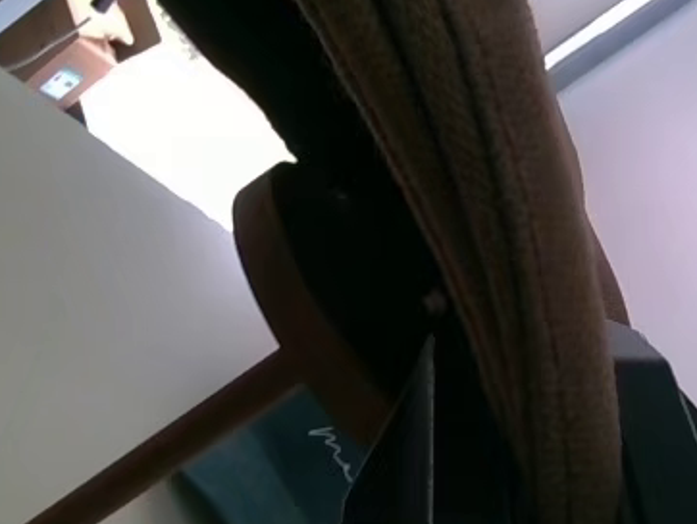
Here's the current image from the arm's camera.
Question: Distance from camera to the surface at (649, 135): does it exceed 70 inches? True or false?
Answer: false

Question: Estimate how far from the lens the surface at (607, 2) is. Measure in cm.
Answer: Its depth is about 89.8 centimetres.

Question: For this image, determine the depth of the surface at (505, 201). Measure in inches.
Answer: Looks like 2.3 inches.

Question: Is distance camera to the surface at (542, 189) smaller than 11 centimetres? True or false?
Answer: true

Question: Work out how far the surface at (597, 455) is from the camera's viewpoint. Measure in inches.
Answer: The depth is 2.3 inches.

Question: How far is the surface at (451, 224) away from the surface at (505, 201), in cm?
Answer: Around 0.5 centimetres.

